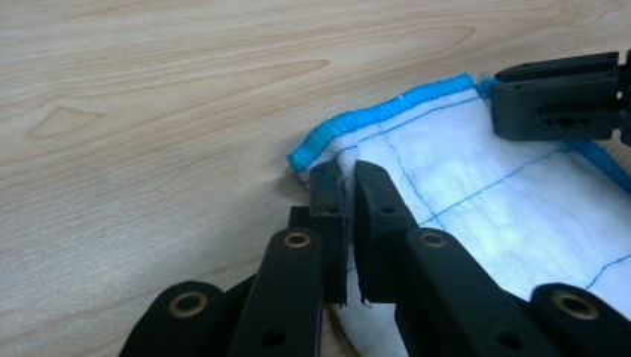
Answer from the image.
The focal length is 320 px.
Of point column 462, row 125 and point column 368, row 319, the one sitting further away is point column 462, row 125.
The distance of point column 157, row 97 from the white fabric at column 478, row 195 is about 11.8 centimetres.
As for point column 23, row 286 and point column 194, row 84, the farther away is point column 194, row 84.
